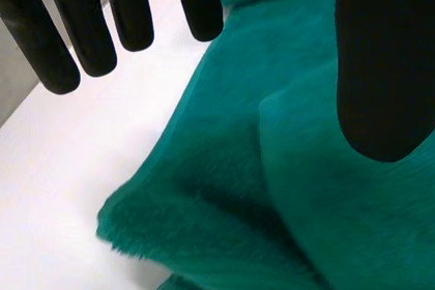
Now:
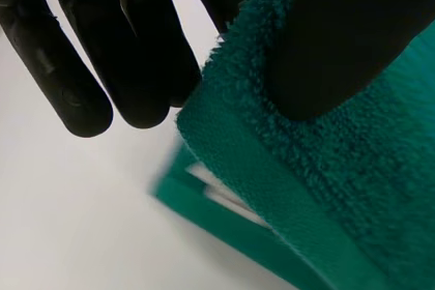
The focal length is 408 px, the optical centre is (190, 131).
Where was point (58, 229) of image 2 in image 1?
out of view
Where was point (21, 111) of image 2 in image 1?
out of view
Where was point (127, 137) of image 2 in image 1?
out of view
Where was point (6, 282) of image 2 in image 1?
out of view
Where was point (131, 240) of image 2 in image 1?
out of view
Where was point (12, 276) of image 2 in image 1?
out of view
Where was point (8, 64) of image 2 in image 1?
out of view
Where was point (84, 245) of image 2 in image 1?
out of view
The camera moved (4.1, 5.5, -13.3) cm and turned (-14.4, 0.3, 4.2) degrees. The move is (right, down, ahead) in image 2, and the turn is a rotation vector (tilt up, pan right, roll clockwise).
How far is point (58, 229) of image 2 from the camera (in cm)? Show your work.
In image 1: out of view, so can't triangulate
Depth: about 35.3 cm
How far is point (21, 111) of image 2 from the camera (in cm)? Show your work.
In image 1: out of view, so can't triangulate
Depth: about 48.2 cm
